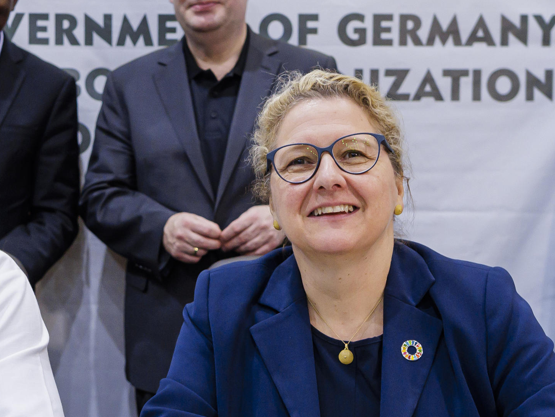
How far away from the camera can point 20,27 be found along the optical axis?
3.19 meters

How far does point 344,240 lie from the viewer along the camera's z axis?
1.72 meters

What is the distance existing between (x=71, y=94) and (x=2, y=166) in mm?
327

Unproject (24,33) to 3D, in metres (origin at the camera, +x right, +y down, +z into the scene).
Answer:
(-0.81, -0.57, 3.19)

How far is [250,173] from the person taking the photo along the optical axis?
9.56 feet

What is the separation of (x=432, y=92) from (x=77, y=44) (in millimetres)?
1157

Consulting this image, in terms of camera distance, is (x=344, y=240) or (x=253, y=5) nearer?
(x=344, y=240)

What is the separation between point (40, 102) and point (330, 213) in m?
1.52

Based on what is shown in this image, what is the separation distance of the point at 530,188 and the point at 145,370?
4.59 feet

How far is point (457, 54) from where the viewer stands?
3411 mm

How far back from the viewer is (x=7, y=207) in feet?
9.63

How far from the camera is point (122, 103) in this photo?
9.96ft

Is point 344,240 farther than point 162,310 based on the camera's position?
No

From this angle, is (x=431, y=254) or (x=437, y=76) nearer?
(x=431, y=254)

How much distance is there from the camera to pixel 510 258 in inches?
136

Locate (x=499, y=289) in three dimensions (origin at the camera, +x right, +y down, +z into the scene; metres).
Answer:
(0.37, 0.14, 1.81)

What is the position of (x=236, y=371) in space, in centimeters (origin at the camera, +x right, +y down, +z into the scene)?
(-7, 28, 173)

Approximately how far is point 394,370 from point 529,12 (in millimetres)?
2063

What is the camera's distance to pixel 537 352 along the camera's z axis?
1753 mm

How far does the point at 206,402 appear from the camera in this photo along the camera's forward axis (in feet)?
5.57

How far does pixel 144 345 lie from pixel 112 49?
0.98 metres
